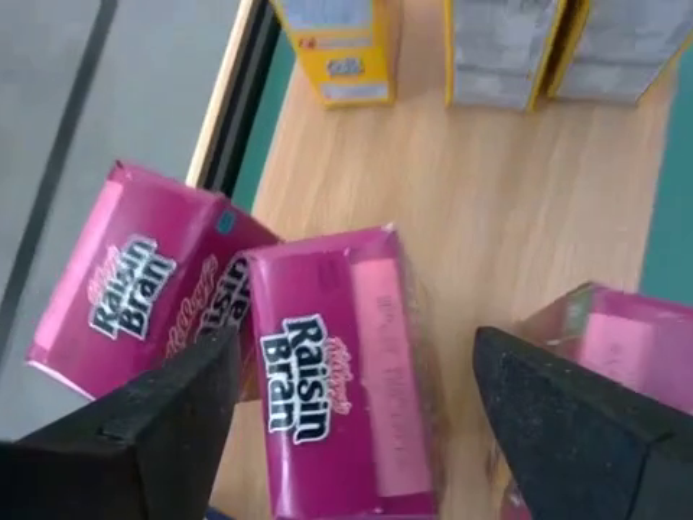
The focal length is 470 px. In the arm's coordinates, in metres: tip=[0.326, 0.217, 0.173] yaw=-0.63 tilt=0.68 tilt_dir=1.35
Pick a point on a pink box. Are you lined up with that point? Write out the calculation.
Pink box: pixel (685, 354)
Going straight down, the gripper lands at: (362, 347)
Gap right in the image ≈ 0.066 m
Gap up in the image ≈ -0.004 m
Image right, in the arm's axes = (cos(yaw), sin(yaw)) = (cos(-0.63), sin(-0.63)) = (0.808, -0.589)
Image up, in the arm's axes = (-sin(yaw), cos(yaw)) = (0.589, 0.808)
Move = gap right · image right + gap up · image up = 0.066 · (0.808, -0.589) + (-0.004) · (0.589, 0.808) = (0.051, -0.042) m
New position = tip + move = (0.326, 0.217) + (0.051, -0.042) = (0.377, 0.175) m
Distance to move = √(0.051² + (-0.042)²) = 0.066 m
Lined up (within 0.02 m)? 0.066 ≥ 0.02, so no
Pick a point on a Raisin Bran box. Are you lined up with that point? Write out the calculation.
Raisin Bran box: pixel (345, 426)
Going straight down, the gripper lands at: (362, 347)
Gap right in the image ≈ -0.005 m
Gap up in the image ≈ -0.019 m
Image right, in the arm's axes = (cos(yaw), sin(yaw)) = (cos(-0.63), sin(-0.63)) = (0.808, -0.589)
Image up, in the arm's axes = (-sin(yaw), cos(yaw)) = (0.589, 0.808)
Move = gap right · image right + gap up · image up = -0.005 · (0.808, -0.589) + (-0.019) · (0.589, 0.808) = (-0.015, -0.012) m
New position = tip + move = (0.326, 0.217) + (-0.015, -0.012) = (0.311, 0.205) m
Distance to move = √((-0.015)² + (-0.012)²) = 0.019 m
Lined up (within 0.02 m)? 0.019 < 0.02, so yes
